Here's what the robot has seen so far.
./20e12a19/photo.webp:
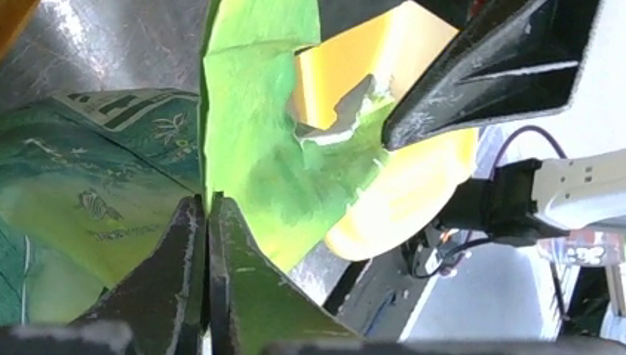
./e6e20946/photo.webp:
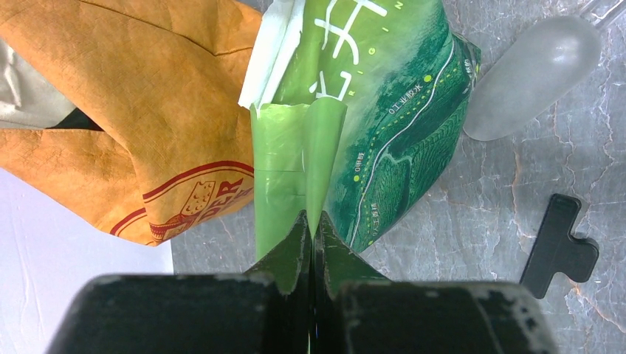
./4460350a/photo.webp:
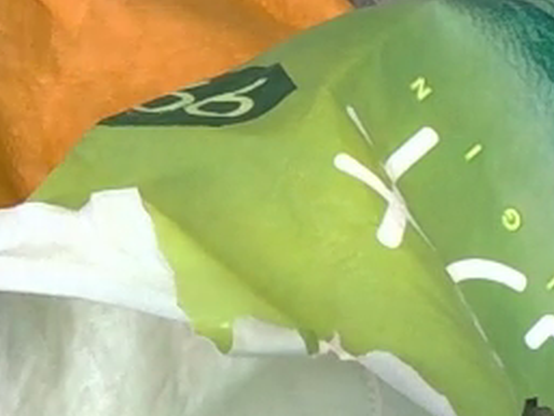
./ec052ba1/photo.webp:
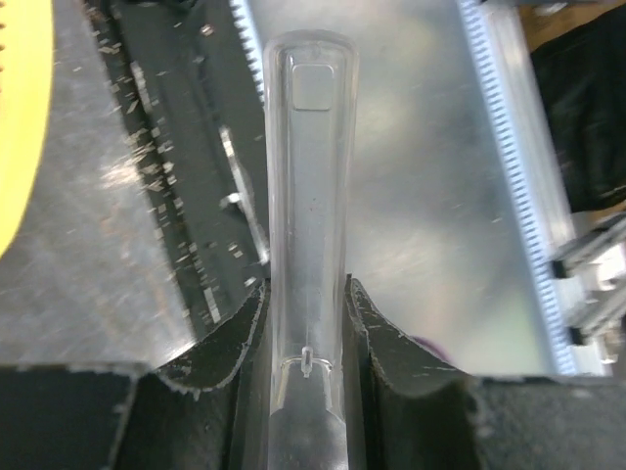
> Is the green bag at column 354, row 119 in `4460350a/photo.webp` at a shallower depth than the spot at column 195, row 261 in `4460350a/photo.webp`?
no
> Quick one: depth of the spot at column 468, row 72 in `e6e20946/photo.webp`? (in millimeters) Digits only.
217
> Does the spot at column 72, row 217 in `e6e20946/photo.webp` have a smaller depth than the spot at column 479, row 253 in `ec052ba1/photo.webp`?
yes
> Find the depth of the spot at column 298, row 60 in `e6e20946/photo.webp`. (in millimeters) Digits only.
151
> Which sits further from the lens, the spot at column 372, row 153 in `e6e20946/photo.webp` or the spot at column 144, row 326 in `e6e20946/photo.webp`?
spot at column 372, row 153 in `e6e20946/photo.webp`
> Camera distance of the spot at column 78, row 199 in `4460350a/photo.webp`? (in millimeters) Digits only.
123
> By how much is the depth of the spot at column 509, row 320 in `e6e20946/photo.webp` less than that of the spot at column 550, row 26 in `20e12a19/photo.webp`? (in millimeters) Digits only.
229
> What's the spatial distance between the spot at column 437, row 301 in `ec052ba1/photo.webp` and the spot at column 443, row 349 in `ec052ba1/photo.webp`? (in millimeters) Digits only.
60
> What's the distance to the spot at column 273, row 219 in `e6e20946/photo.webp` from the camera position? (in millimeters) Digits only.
153
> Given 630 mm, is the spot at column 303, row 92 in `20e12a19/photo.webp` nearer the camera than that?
yes
